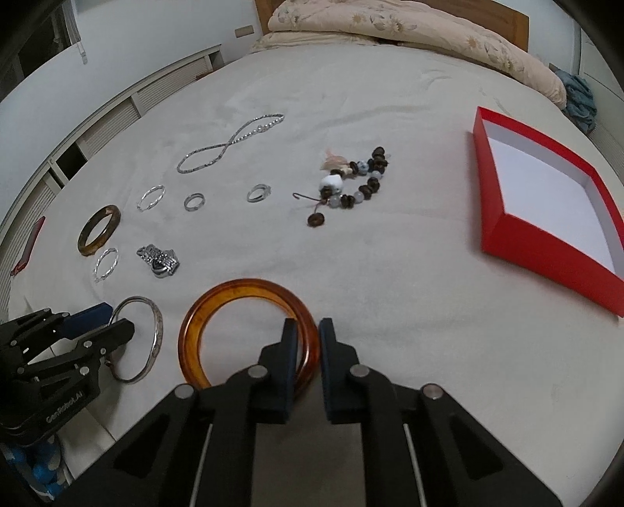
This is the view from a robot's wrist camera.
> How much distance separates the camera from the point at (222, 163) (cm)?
roughly 22.6 centimeters
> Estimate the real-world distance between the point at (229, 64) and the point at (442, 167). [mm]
roughly 1258 millimeters
